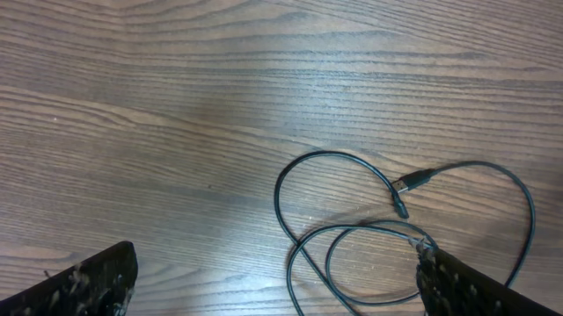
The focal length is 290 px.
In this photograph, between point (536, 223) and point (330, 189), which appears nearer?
point (330, 189)

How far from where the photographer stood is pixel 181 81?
0.276 meters

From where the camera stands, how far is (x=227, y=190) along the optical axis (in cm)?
30.1

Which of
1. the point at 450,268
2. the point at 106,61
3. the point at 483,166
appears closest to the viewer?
the point at 450,268

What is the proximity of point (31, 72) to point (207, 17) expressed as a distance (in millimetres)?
173

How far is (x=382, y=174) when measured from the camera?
0.308 meters

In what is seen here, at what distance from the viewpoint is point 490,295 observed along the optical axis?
0.214 ft

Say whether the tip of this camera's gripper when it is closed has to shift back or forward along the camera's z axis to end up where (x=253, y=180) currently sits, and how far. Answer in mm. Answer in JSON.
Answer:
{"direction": "forward", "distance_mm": 206}

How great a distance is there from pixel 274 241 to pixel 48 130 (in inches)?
9.96

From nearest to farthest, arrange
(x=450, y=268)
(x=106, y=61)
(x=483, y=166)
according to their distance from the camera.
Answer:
1. (x=450, y=268)
2. (x=106, y=61)
3. (x=483, y=166)

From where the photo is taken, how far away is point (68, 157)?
28.3 centimetres

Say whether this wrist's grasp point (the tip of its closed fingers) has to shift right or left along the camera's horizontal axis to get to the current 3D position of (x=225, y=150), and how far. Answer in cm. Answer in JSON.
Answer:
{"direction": "left", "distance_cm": 5.7}

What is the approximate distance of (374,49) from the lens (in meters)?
0.283

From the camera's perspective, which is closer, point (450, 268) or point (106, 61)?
point (450, 268)

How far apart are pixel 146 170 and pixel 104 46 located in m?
0.124

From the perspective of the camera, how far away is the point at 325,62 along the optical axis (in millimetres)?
282

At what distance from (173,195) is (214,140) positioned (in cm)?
7.3

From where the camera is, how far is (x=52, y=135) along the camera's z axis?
278mm

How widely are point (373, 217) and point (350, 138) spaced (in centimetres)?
9.4

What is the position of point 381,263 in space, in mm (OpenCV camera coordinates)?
(115, 123, 331)

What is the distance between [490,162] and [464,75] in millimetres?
103

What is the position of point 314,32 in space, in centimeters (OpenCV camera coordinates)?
(3.1, -12.2, 27.6)

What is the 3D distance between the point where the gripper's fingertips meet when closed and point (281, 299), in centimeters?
27.0

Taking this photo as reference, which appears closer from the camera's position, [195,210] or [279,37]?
[279,37]

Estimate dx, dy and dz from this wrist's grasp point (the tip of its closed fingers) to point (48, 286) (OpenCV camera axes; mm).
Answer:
(-51, -5, -33)

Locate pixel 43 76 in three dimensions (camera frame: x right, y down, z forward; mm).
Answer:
(-226, -77, 267)

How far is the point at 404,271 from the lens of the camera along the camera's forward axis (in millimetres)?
335
